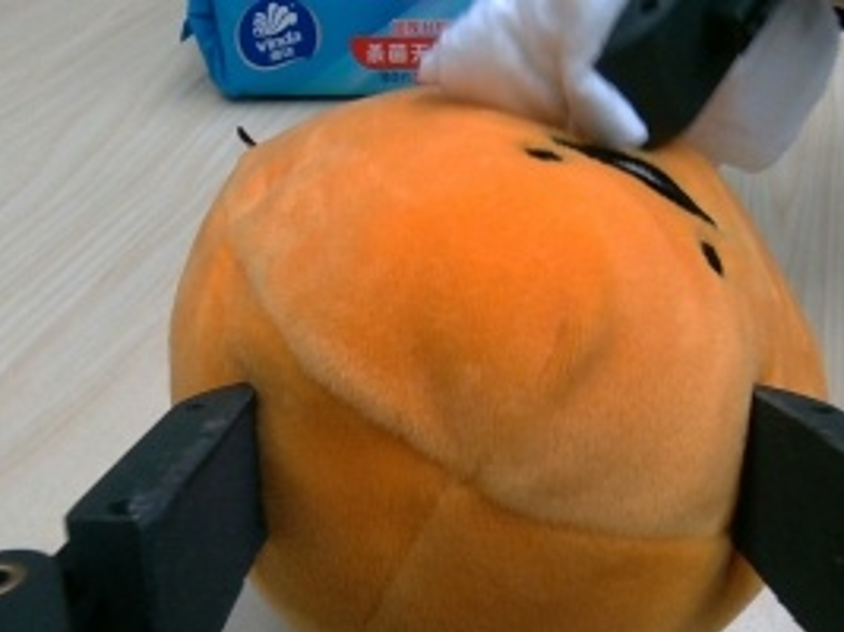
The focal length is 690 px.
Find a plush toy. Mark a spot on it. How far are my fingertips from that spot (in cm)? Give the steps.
Where the fingertips would meet: pixel (494, 425), depth ≈ 11.4 cm
Plush toy: pixel (488, 295), depth ≈ 7.3 cm
Ahead = object depth - fingertip depth = 7.3 - 11.4 = -4.1 cm
Right of the fingertips ≈ -0.4 cm
Down from the fingertips ≈ -1.6 cm
Straight-line distance = sqrt(ahead^2 + right^2 + down^2) = sqrt((-4.1)^2 + (-0.4)^2 + (-1.6)^2) = 4.4 cm
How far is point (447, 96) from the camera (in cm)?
10.0
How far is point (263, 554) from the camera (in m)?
0.09
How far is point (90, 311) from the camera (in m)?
0.22
